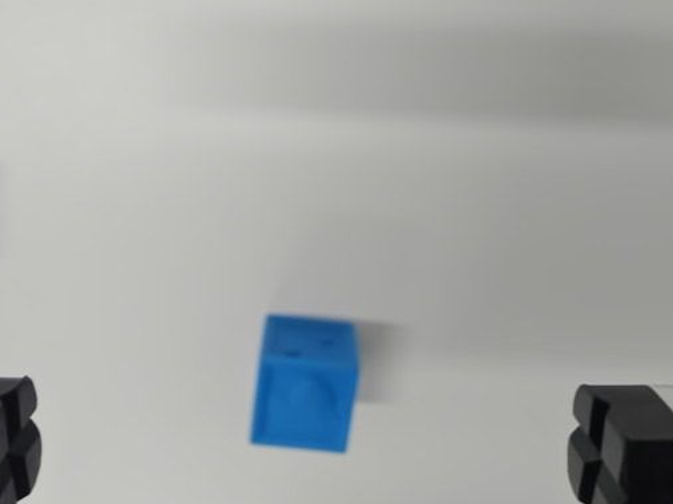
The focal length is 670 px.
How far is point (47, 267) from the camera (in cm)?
38.9
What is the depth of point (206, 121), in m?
0.37
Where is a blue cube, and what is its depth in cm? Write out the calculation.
Pixel: (310, 355)
Edge pixels: (300, 447), (314, 320)
Span in the image = √((314 − 300)² + (447 − 320)²) = 128 px
Physical span ≈ 7.2 cm
Distance from the camera = focal length × physical span ÷ span in the image = 670 × 7.2 ÷ 128 = 37.7 cm
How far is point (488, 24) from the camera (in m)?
0.35
